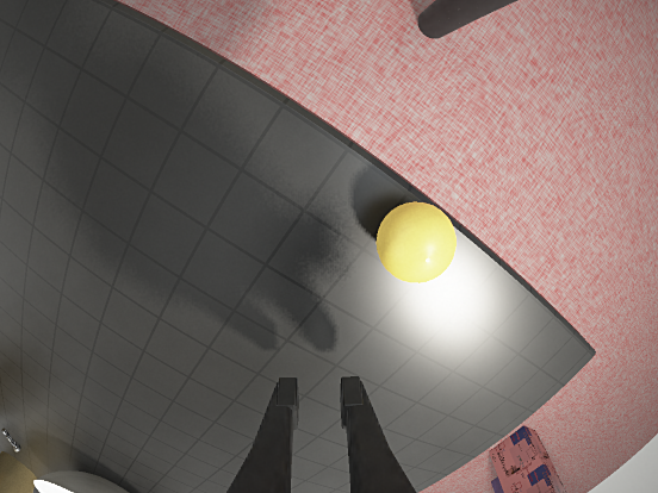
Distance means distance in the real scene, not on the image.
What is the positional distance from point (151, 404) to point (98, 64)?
165 mm

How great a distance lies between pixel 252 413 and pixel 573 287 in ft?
4.635

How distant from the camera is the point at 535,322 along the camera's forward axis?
136 millimetres

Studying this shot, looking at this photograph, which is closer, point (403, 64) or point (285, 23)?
point (285, 23)

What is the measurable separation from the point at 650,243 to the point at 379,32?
1.471 meters

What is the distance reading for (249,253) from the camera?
118mm

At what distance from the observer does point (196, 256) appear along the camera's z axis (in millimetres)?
118

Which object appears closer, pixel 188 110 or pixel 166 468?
pixel 188 110

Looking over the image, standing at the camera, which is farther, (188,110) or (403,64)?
(403,64)

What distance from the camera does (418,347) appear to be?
137 mm

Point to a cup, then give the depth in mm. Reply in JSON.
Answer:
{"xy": [18, 473], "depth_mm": 212}

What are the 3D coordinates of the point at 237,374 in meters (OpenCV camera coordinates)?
(-0.041, 0.058, 0.142)

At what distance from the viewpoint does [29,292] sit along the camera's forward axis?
0.125 m

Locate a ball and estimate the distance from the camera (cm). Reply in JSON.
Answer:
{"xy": [416, 242], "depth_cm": 9.2}

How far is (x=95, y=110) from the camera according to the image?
0.095m

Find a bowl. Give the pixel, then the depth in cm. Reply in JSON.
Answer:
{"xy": [92, 492], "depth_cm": 16.8}

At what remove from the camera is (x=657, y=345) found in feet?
4.419

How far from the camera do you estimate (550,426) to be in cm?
151.9

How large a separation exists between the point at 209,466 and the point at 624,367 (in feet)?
7.383

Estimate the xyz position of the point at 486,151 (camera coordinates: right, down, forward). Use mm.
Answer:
(473, -278, 910)
